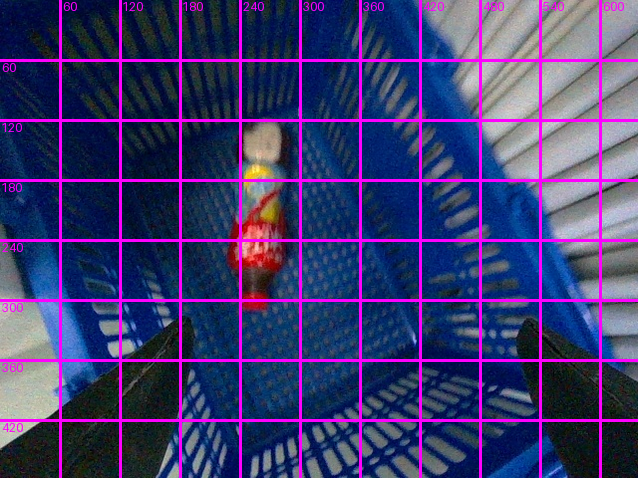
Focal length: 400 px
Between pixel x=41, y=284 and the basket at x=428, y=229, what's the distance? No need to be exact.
Around 32 centimeters.
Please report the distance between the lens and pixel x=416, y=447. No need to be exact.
Approximately 33 centimeters.
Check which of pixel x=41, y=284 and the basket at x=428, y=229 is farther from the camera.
I think the basket at x=428, y=229.
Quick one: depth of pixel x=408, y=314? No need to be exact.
The camera is 50 centimeters from pixel x=408, y=314.
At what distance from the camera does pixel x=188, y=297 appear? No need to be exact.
Estimated at 45 centimeters.
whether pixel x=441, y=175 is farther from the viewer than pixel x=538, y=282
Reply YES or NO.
YES
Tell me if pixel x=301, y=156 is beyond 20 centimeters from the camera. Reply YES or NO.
YES
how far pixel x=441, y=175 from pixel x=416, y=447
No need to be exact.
Close to 23 centimeters.
